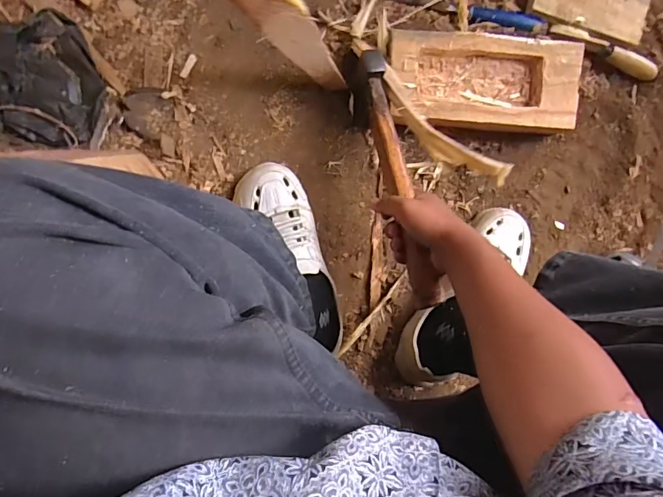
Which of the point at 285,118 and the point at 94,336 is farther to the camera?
the point at 285,118

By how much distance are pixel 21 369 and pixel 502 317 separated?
1.046ft

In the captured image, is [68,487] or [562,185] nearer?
[68,487]

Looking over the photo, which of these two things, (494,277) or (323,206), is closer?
(494,277)

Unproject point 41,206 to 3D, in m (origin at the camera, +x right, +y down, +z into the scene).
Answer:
(-0.147, -0.021, 0.230)

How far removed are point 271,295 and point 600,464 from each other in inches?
11.20

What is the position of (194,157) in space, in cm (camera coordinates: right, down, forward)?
(-19.3, -12.9, 62.9)

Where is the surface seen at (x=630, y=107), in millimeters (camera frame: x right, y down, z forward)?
(478, -224, 680)

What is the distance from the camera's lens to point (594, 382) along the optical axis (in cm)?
28.8

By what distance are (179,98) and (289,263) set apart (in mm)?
304

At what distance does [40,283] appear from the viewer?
209 millimetres

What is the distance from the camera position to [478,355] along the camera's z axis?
0.365 meters

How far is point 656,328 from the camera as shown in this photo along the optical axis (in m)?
0.343

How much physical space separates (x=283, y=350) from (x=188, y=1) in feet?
1.823

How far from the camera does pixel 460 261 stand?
42.5 cm

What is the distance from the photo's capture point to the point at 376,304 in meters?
0.657

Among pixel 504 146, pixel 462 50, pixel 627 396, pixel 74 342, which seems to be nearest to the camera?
pixel 74 342

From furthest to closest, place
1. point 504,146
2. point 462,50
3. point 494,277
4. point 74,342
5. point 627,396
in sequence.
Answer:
1. point 504,146
2. point 462,50
3. point 494,277
4. point 627,396
5. point 74,342

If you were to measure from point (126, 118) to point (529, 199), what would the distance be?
613mm

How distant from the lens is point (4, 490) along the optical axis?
23.0 centimetres

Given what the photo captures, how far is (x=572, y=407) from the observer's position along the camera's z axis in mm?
290

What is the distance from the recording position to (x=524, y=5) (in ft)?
2.218

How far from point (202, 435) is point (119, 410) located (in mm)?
55
